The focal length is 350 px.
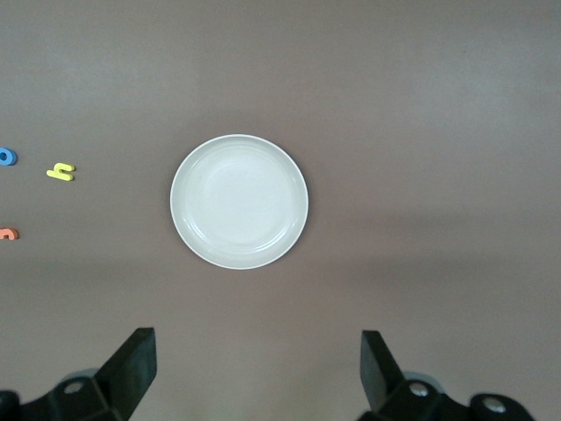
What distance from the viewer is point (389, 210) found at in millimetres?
537

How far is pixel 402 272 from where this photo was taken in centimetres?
55.8

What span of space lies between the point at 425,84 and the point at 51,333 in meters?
0.700

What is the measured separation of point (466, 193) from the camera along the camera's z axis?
0.533m

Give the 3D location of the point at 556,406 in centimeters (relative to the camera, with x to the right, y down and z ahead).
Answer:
(49.0, 34.7, 61.2)

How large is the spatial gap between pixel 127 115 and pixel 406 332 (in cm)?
55.4

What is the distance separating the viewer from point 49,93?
1.614 feet

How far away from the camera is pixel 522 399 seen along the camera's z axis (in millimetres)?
608

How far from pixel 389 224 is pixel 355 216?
2.21 inches

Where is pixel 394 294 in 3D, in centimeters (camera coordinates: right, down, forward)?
(18.6, 13.7, 56.5)

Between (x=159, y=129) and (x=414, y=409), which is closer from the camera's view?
(x=414, y=409)

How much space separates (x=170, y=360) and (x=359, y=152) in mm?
456

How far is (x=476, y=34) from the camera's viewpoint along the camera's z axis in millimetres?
487

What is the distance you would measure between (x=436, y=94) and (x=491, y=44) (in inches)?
3.98

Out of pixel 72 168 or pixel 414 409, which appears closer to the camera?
pixel 414 409

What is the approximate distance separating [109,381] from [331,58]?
1.575ft

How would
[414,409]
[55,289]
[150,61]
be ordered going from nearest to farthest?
1. [414,409]
2. [150,61]
3. [55,289]

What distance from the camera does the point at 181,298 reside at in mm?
560

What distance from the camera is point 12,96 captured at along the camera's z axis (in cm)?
49.2

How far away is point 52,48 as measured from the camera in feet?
1.574

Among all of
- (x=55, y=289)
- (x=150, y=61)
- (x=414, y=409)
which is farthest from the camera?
(x=55, y=289)

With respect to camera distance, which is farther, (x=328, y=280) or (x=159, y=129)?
(x=328, y=280)

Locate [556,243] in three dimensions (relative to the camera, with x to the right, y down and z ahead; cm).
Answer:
(44.3, 5.2, 55.2)
